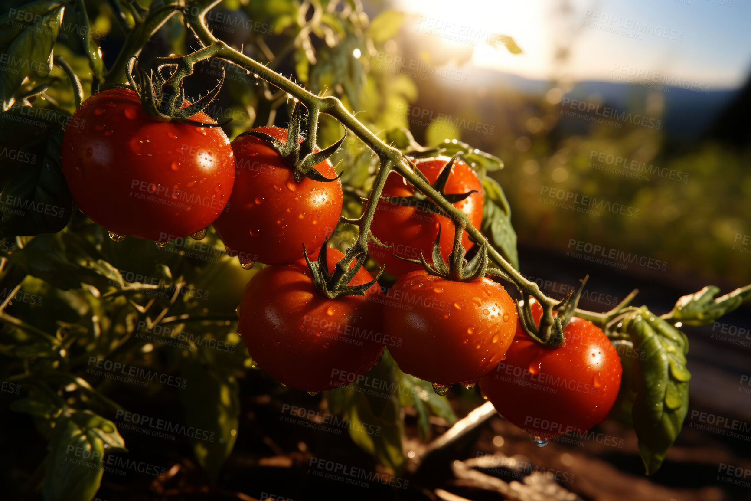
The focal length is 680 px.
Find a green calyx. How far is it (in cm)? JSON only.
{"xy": [300, 150], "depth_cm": 26.9}
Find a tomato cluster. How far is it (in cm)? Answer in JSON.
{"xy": [291, 288], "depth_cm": 27.6}
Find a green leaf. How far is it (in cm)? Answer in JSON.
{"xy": [657, 384], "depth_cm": 30.2}
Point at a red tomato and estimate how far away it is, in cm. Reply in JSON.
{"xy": [145, 168], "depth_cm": 23.8}
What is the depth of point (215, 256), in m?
0.383
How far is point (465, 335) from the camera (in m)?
0.265
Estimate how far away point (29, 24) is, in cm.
26.9
